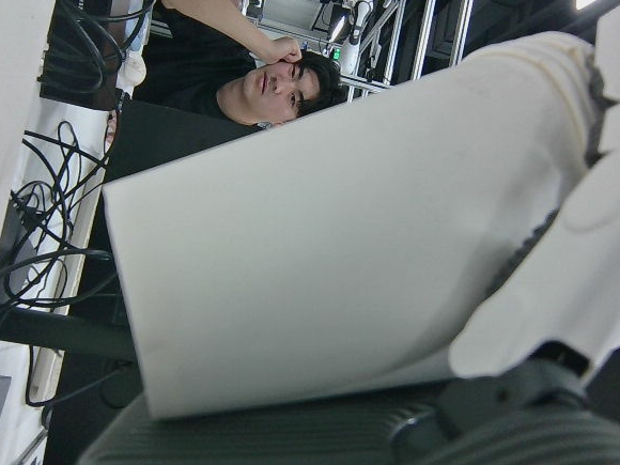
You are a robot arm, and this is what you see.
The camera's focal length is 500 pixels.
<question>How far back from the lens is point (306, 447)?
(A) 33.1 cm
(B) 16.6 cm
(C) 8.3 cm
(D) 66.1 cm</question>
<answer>C</answer>
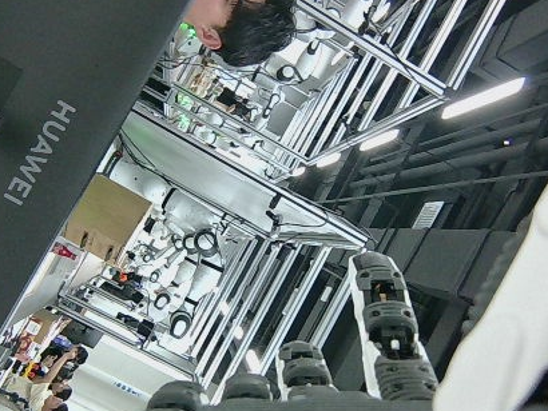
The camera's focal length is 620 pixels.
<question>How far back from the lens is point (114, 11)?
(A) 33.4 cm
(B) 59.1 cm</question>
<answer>B</answer>
